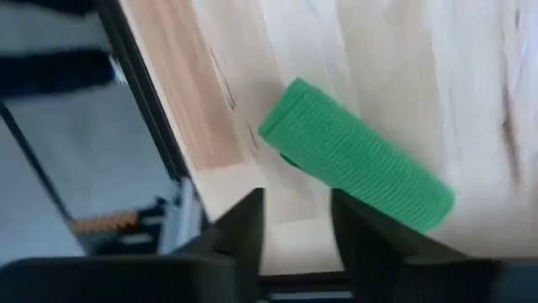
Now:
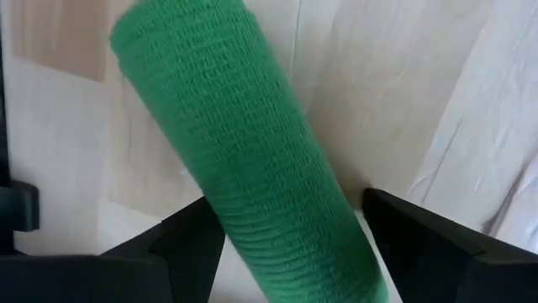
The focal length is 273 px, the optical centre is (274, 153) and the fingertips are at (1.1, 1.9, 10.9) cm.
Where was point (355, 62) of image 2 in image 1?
[371, 84]
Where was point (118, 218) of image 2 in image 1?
[293, 232]
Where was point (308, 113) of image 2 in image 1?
[361, 118]
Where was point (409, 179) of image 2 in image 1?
[439, 126]
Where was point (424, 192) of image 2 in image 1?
[453, 128]
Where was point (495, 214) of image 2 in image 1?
[506, 116]
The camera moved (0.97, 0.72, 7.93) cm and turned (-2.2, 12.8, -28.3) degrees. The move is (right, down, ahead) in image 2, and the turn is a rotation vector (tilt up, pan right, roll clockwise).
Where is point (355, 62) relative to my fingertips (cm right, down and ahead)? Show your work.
Match in image 1: (371, 84)
Lens distortion: small
Without the rotation = (371, 84) rotated by (2.2, -12.8, 28.3) degrees = (331, 115)
Parallax in y = 115 - 62 = 53 px
Pixels from centre = 115 - 153 = -38 px
Depth = (focal length * move down - pixels from centre * move ahead) / parallax = (273 * 0.72 - (-38) * 7.93) / 53 = (196.56 - (-301.34)) / 53 = 497.9 / 53 = 9.4 cm
Right of the camera = (x - centre x) * depth / focal length = (355 - 274) * 9.4 / 273 = 2.8 cm
Down from the camera = (y - centre y) * depth / focal length = (62 - 153) * 9.4 / 273 = -3.1 cm
Offset = (right, down, depth) - fingertips = (2.8, -3.1, 9.4) - (1.1, 1.9, 10.9) = (1.7, -5.0, -1.5) cm
Is that point where the fingertips would close? no
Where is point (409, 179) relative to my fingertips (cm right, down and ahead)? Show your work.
Match in image 1: (439, 126)
Lens distortion: small
Without the rotation = (439, 126) rotated by (2.2, -12.8, 28.3) degrees = (363, 179)
Parallax in x = 363 - 409 = -46 px
Pixels from centre = 363 - 274 = 89 px
Depth = (focal length * move right - pixels from centre * move ahead) / parallax = (273 * 0.97 - 89 * 7.93) / (-46) = (264.81 - 705.77) / (-46) = -440.96 / (-46) = 9.6 cm
Right of the camera = (x - centre x) * depth / focal length = (409 - 274) * 9.6 / 273 = 4.7 cm
Down from the camera = (y - centre y) * depth / focal length = (179 - 153) * 9.6 / 273 = 0.9 cm
Offset = (right, down, depth) - fingertips = (4.7, 0.9, 9.6) - (1.1, 1.9, 10.9) = (3.6, -1.0, -1.3) cm
Is that point where the fingertips would close? maybe
